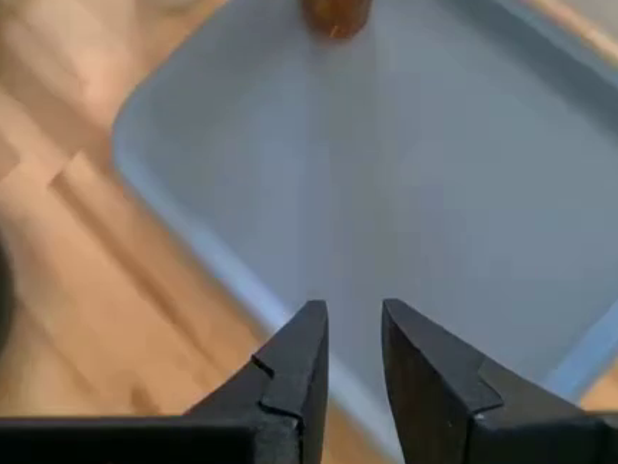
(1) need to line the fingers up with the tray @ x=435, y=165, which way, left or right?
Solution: right
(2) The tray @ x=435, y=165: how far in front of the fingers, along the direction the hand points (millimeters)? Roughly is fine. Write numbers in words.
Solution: three hundred eight millimetres
